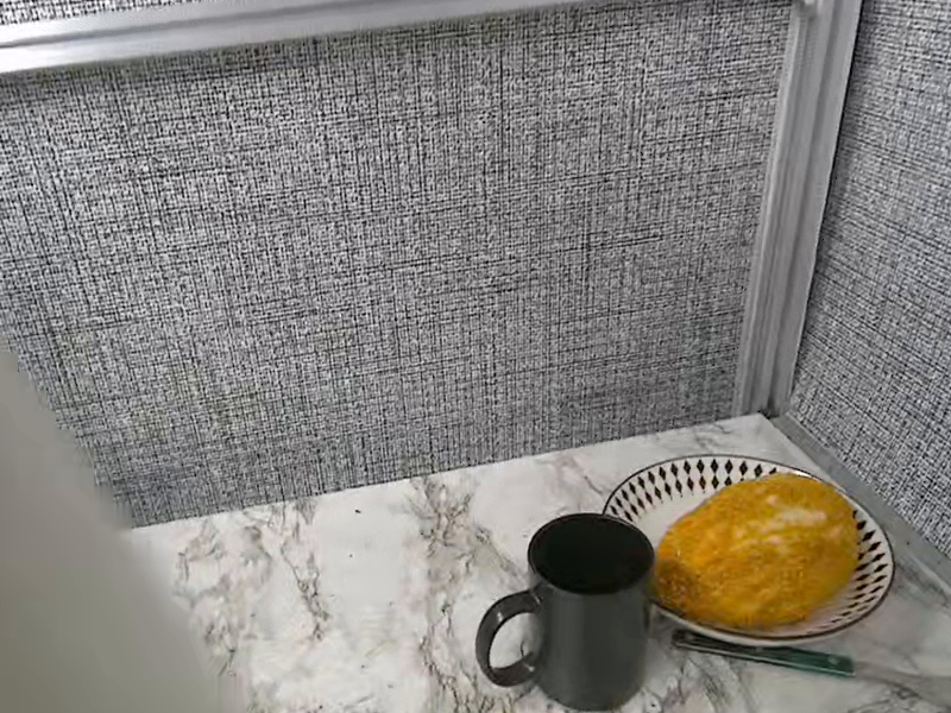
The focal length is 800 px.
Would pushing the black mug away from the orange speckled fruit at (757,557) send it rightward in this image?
no
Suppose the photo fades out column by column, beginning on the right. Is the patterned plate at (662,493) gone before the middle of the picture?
yes
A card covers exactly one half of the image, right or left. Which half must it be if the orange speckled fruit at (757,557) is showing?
left
